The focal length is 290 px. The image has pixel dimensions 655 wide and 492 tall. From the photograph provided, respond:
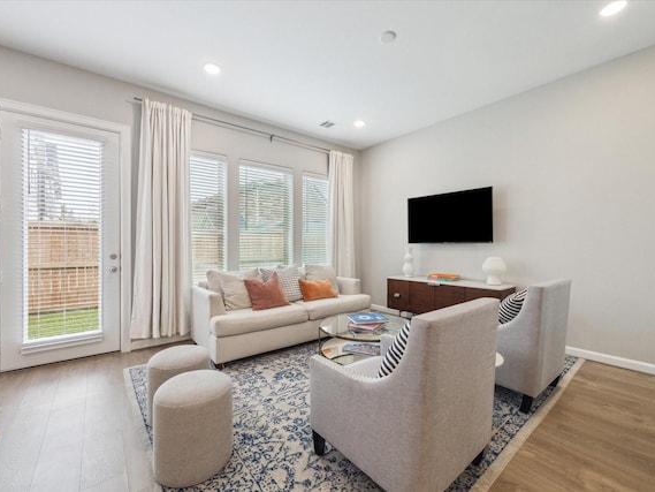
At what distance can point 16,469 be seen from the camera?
143 centimetres

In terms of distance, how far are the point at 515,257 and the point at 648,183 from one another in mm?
1238

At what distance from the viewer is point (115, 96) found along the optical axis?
2979 millimetres

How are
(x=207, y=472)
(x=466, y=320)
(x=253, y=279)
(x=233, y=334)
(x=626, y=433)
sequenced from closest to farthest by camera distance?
(x=466, y=320)
(x=207, y=472)
(x=626, y=433)
(x=233, y=334)
(x=253, y=279)

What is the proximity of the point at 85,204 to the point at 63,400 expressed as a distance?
1.77 metres

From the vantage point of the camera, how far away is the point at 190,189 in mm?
3421

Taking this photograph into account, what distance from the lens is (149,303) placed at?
305 centimetres

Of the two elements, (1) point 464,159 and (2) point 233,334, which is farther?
(1) point 464,159

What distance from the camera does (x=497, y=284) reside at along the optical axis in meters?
3.33

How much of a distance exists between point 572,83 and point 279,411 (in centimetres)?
408

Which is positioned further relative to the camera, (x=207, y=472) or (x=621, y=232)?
(x=621, y=232)

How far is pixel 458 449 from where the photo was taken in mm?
1203

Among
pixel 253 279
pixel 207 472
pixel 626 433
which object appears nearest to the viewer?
pixel 207 472

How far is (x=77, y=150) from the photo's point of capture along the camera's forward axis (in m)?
2.80

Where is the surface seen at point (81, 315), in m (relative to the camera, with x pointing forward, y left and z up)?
(2.80, 2.42, -0.68)

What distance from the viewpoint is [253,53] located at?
102 inches

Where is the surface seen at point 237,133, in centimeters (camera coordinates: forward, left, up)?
(382, 120, 151)

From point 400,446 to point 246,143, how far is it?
150 inches

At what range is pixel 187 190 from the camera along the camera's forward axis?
3331 mm

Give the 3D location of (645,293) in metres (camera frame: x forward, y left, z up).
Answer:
(2.56, -2.82, -0.42)

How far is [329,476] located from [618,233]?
3228 mm

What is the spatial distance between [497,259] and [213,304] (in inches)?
124

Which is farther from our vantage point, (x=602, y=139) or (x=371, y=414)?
(x=602, y=139)
